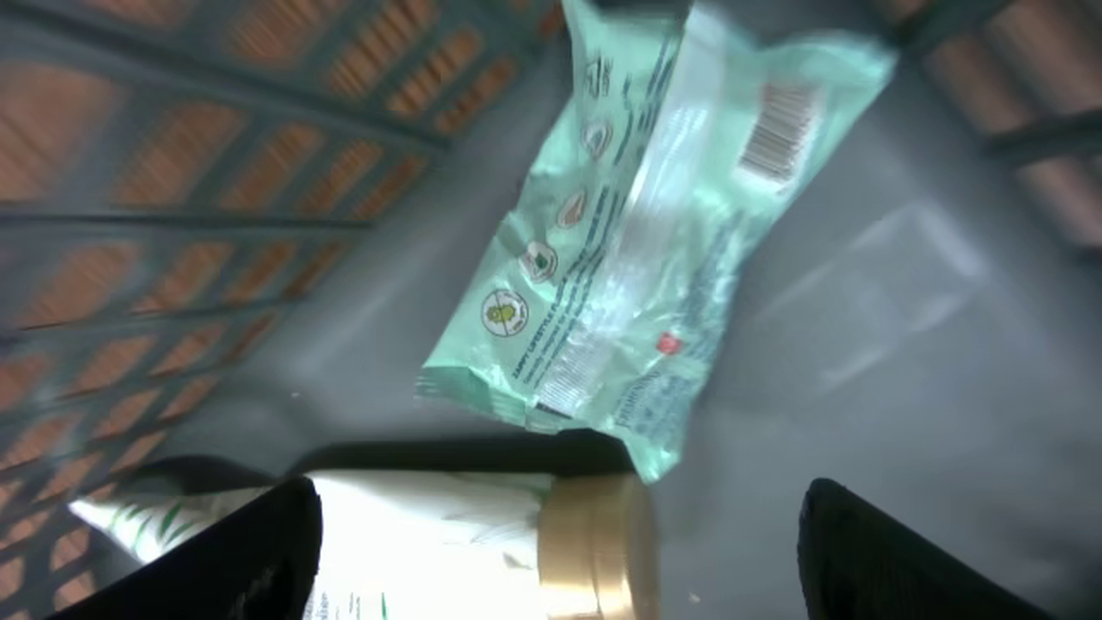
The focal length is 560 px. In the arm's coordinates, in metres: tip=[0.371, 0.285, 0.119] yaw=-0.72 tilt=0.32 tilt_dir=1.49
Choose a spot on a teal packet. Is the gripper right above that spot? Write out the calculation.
Teal packet: at (632, 302)
Going straight down, the gripper lands at: (594, 390)
Error right in the picture ~ 0.009 m
Error up in the picture ~ 0.026 m
Picture right, in the arm's axes = (cos(yaw), sin(yaw)) = (cos(-0.72), sin(-0.72)) = (0.752, -0.659)
Picture up, in the arm's axes = (-sin(yaw), cos(yaw)) = (0.659, 0.752)
Move = error right * picture right + error up * picture up = 0.009 * (0.752, -0.659) + 0.026 * (0.659, 0.752) = (0.024, 0.014) m
Goal = tip + move = (0.371, 0.285) + (0.024, 0.014) = (0.395, 0.299) m
Distance to move = sqrt(0.024**2 + 0.014**2) = 0.028 m
Lined up (within 0.02 m)? 0.028 >= 0.02, so no
